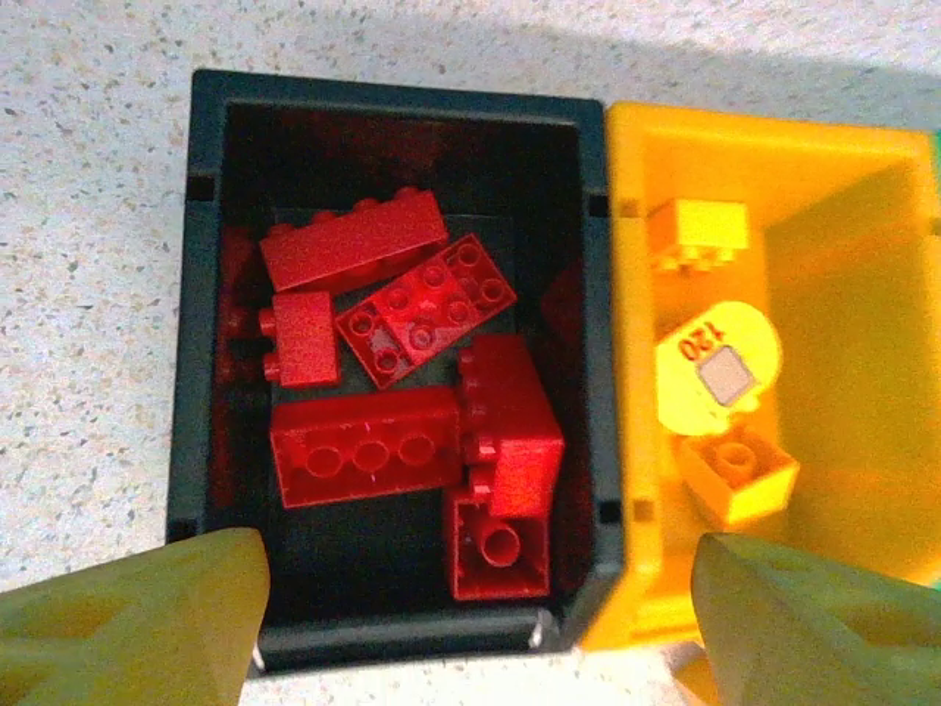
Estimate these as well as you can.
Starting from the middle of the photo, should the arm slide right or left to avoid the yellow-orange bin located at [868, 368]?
left
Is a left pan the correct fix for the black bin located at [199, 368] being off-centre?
yes
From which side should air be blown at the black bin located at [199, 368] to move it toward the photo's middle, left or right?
left
